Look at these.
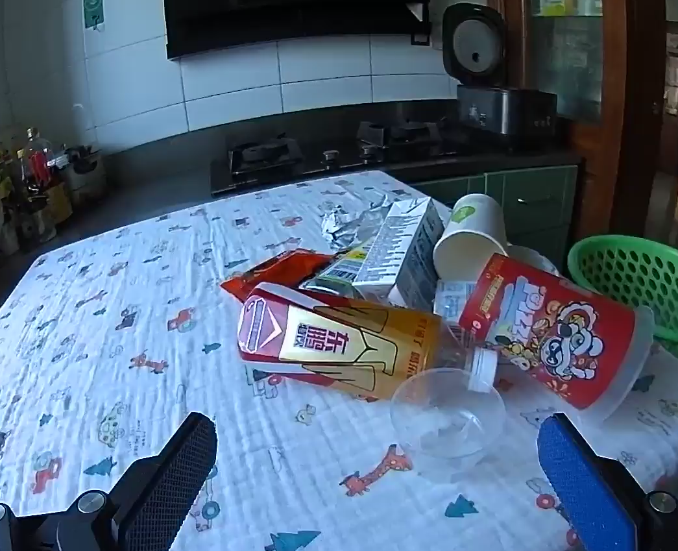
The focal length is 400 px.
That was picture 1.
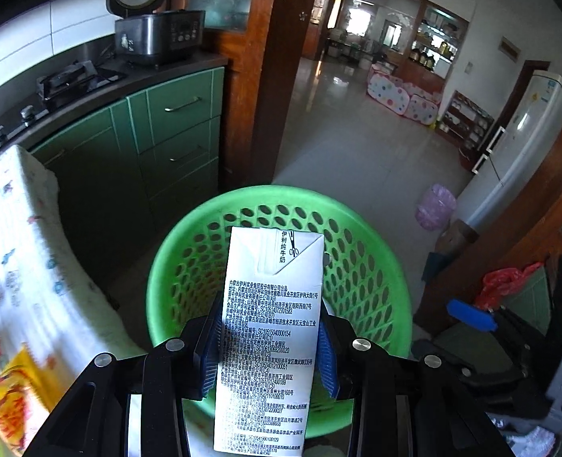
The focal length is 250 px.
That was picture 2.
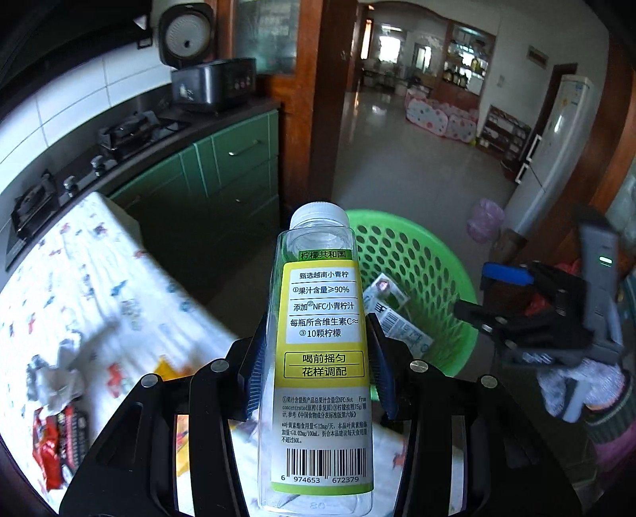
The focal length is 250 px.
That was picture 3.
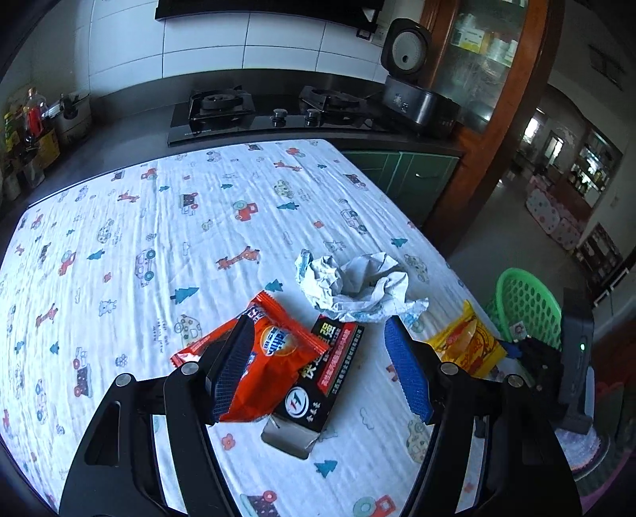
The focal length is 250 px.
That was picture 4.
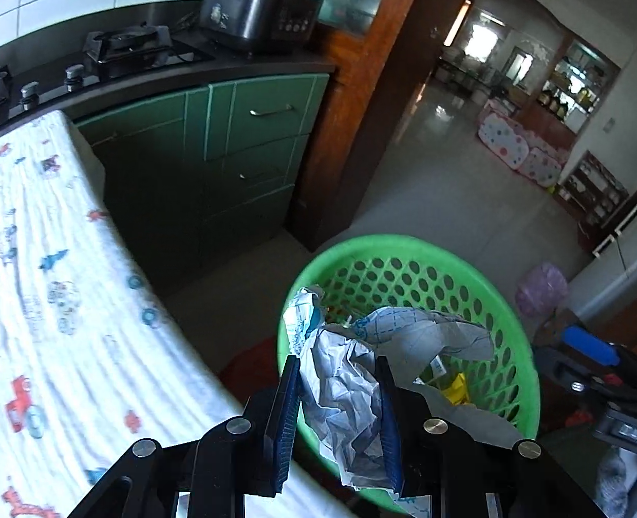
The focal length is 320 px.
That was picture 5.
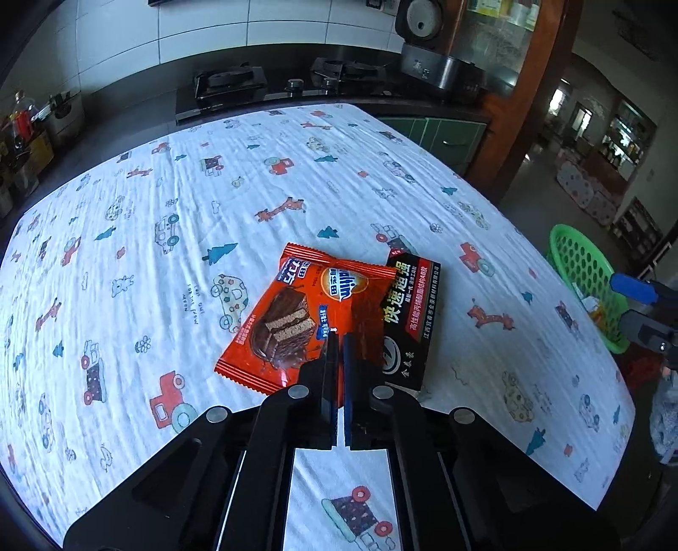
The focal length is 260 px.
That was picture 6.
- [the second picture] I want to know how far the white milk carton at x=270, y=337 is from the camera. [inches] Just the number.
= 3.6
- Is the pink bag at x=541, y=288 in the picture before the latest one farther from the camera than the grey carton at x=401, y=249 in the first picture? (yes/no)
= yes
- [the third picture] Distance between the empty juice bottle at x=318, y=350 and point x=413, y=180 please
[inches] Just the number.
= 85.3
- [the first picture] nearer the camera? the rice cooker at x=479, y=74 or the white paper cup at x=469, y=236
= white paper cup
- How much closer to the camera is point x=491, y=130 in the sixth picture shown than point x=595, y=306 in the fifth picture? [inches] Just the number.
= 11.1
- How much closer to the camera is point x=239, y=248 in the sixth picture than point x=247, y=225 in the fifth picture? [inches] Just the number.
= 35.0
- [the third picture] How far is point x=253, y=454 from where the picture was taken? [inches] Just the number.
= 5.7
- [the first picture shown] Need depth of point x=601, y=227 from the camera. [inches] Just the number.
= 44.1
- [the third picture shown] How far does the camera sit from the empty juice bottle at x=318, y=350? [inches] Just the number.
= 3.4
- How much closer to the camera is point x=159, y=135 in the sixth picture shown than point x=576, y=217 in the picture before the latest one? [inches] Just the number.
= 100.0
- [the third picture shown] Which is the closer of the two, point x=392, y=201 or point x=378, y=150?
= point x=392, y=201
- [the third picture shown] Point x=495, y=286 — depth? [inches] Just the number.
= 43.4
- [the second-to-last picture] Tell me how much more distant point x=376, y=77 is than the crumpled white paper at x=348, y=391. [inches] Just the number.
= 27.3
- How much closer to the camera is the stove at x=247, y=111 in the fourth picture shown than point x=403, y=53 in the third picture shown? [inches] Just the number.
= 117.3
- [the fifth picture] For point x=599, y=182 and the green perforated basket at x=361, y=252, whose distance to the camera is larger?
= point x=599, y=182
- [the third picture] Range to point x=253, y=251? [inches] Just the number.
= 47.5
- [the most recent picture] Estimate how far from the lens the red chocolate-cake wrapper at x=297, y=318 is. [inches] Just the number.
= 6.0
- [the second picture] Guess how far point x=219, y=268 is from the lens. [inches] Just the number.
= 13.4
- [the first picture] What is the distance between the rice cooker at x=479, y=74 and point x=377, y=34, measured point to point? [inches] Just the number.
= 15.3
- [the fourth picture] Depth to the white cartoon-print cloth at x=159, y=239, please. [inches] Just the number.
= 10.3
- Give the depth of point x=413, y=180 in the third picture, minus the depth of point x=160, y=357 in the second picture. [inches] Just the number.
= 74.8
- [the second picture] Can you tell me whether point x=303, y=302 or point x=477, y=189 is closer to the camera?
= point x=303, y=302
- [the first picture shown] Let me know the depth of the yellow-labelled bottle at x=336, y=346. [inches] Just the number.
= 10.2
